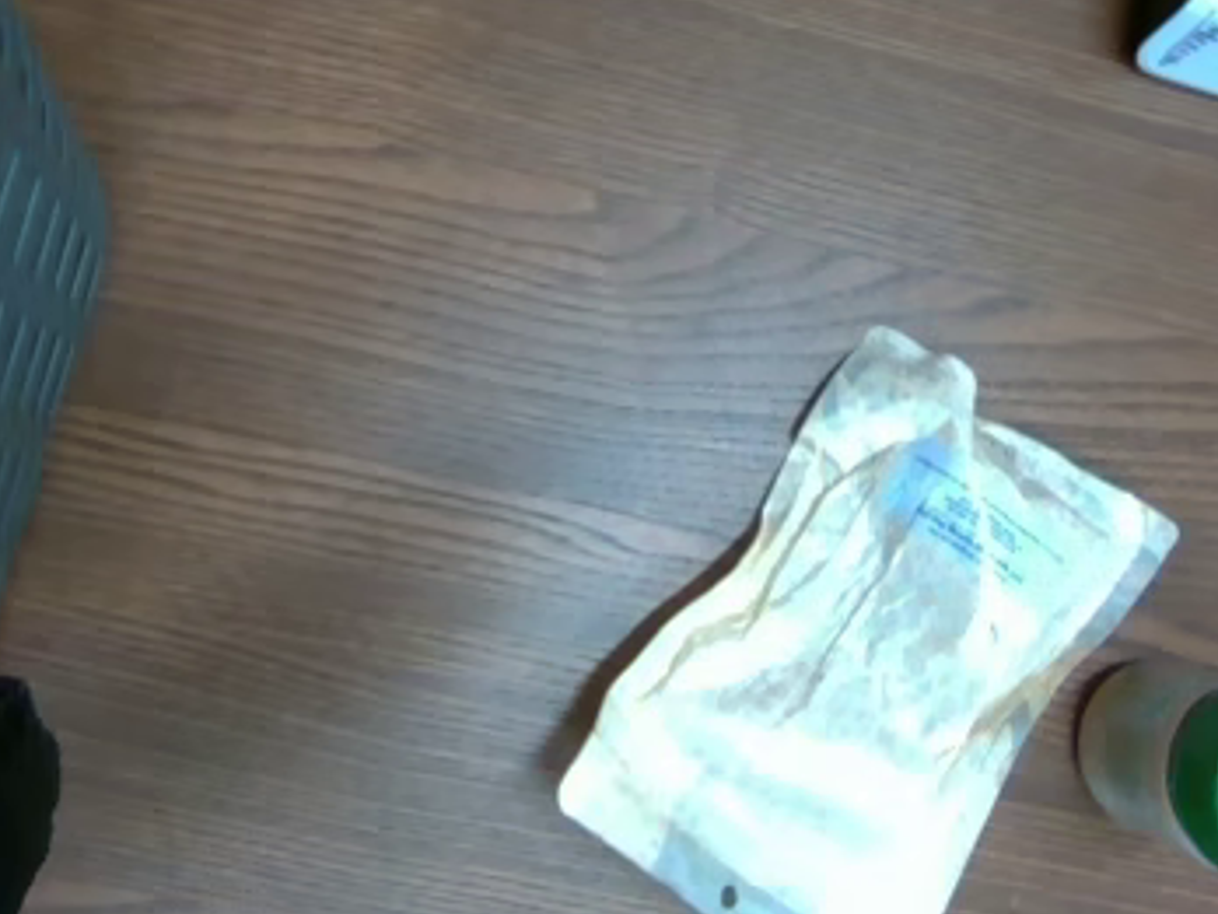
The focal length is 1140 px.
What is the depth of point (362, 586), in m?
0.422
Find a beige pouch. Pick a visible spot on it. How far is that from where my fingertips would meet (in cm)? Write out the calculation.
Where the fingertips would meet: at (594, 746), depth ≈ 9.5 cm
Beige pouch: at (824, 709), depth ≈ 41.4 cm
Ahead = object depth - fingertip depth = 41.4 - 9.5 = 31.9 cm
Right of the fingertips ≈ 8.0 cm
Down from the fingertips ≈ 9.9 cm
Distance = √(ahead² + right² + down²) = √(31.9² + 8.0² + 9.9²) = 34.3 cm
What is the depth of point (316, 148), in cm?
44.2
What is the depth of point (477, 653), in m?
0.425
